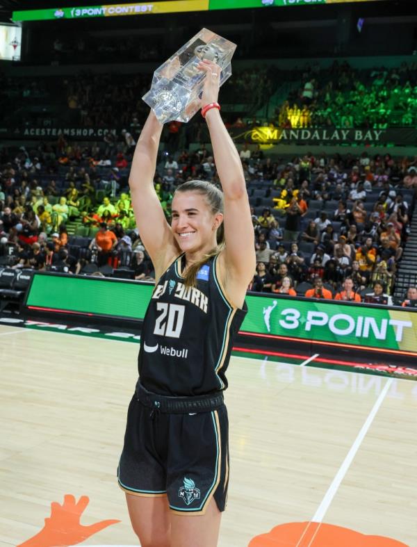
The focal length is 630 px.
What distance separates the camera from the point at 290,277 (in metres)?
12.2

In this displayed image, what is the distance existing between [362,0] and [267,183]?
235 inches

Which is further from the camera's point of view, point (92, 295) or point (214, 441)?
point (92, 295)

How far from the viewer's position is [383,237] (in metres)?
14.3

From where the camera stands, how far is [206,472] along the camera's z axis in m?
2.19

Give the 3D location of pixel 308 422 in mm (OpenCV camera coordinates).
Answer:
(1011, 1497, 6367)

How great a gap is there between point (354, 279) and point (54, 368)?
669cm

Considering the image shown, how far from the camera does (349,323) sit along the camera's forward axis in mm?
10094

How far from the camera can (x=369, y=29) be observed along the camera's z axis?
2500 cm

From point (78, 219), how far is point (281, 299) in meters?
10.2

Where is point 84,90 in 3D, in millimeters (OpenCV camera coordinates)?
(-5190, -7647, 26469)

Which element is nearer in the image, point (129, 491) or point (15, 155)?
point (129, 491)

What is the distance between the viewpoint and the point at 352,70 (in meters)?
22.3

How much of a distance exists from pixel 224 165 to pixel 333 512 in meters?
2.94

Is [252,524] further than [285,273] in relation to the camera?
No

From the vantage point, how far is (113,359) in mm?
8945

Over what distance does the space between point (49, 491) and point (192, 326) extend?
261 centimetres

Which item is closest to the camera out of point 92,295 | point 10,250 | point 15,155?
point 92,295

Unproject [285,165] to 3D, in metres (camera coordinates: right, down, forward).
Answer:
(2.36, -3.31, 19.47)

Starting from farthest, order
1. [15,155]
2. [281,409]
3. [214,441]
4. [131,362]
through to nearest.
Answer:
[15,155], [131,362], [281,409], [214,441]

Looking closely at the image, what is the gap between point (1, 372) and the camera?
25.2 feet

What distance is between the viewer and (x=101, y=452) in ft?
16.6

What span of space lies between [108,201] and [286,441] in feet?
43.1
